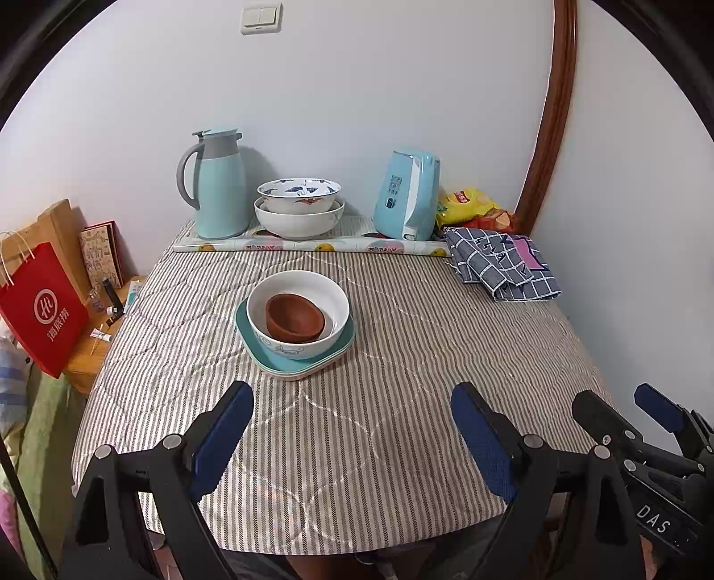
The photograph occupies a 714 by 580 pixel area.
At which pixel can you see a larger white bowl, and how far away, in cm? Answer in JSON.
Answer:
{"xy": [298, 221], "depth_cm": 48.8}

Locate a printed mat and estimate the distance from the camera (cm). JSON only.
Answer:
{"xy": [312, 244], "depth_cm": 52.7}

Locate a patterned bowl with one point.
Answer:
(298,192)

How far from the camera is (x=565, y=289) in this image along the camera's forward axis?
60.2 centimetres

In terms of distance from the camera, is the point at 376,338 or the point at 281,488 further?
the point at 376,338

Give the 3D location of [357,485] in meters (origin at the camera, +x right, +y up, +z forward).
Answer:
(0.005, -0.181, 0.243)

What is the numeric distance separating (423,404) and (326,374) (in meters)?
0.13

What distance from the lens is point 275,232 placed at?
0.52 m

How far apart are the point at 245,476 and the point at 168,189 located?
0.70 meters

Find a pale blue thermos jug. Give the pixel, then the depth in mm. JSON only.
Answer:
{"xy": [219, 183], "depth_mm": 465}

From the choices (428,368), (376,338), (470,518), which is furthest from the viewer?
(376,338)

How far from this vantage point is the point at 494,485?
67 mm

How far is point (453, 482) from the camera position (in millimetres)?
248

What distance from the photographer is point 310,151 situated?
0.57 meters

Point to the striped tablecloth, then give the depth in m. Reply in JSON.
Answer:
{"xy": [401, 357], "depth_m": 0.370}

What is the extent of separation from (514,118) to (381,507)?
90.8 cm

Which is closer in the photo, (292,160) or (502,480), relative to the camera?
(502,480)

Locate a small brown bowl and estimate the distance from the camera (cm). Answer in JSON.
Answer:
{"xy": [294, 317], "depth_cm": 33.1}

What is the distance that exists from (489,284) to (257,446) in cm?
45.7

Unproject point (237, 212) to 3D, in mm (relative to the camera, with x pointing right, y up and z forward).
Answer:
(-250, 212, 532)

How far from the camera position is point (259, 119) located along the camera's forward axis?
0.50 meters

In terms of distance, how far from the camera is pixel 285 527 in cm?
19.9

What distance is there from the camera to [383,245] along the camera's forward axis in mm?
547
